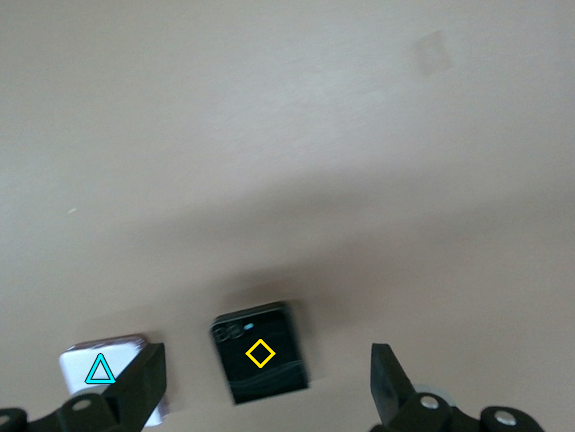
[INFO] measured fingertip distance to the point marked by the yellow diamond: 14.9 centimetres
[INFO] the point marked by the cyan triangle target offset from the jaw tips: 15.8 centimetres to the left / 8.1 centimetres down / 13.5 centimetres forward
